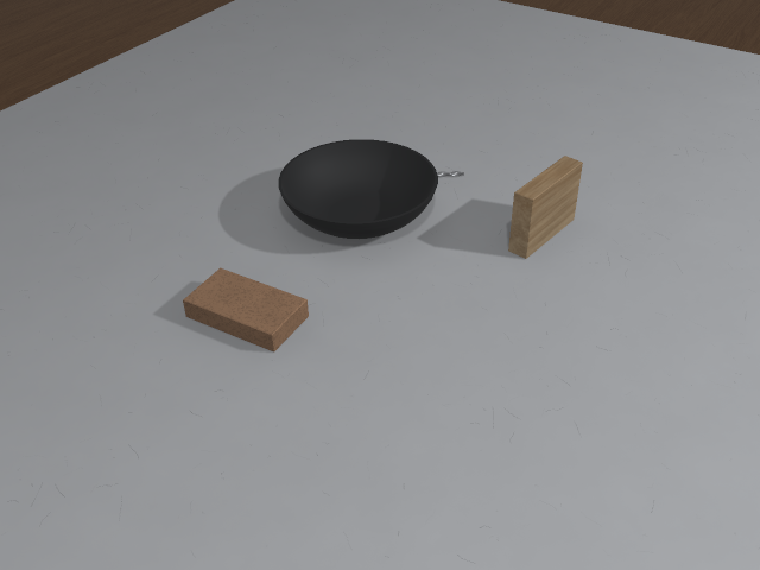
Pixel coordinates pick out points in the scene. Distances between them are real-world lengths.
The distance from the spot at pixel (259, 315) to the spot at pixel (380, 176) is 264 millimetres.
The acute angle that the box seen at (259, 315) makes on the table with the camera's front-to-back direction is 60°.
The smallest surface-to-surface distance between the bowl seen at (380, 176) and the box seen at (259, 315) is 86 millimetres.
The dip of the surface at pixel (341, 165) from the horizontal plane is 51°.
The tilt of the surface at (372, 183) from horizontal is 33°.
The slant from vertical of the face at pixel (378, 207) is 90°.
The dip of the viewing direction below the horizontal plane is 39°.
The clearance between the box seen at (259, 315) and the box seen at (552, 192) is 217 millimetres.
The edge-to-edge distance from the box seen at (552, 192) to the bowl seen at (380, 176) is 83 millimetres.
